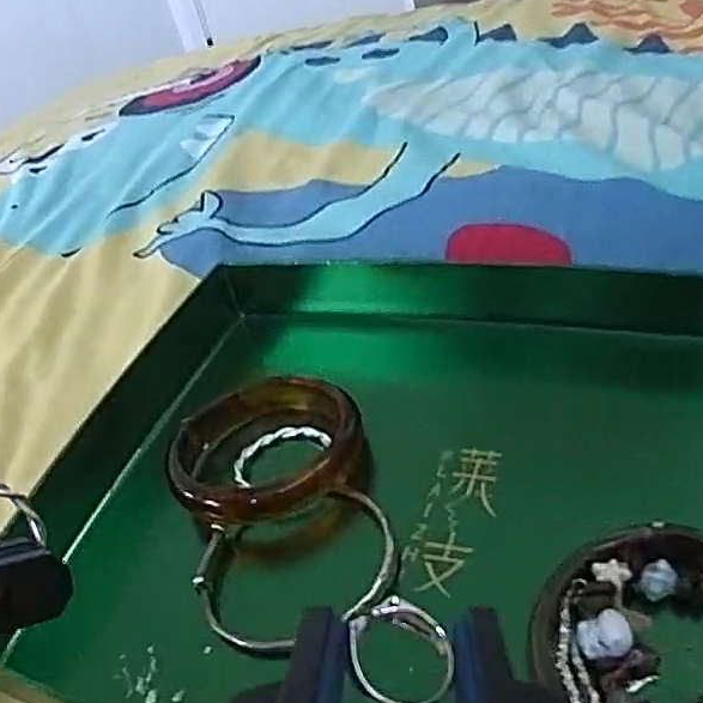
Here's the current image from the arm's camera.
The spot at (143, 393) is 1.7 centimeters above the bed.
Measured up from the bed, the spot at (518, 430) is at 0.0 centimeters.
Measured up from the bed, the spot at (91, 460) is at 1.7 centimeters.
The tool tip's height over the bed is 7.6 centimeters.
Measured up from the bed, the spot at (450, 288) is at 1.7 centimeters.
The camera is 19.0 centimeters above the bed.
